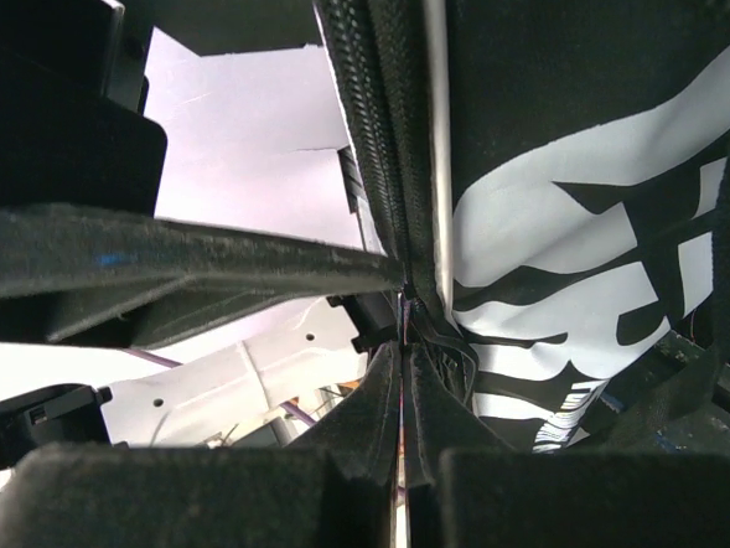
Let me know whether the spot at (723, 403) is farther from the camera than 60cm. No.
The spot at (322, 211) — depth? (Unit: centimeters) ~77cm.
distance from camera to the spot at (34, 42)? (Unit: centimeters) ~13cm.
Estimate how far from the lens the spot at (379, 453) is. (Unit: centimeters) ~7cm.
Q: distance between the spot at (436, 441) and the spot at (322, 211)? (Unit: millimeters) ~705mm.
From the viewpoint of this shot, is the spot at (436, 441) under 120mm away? Yes.
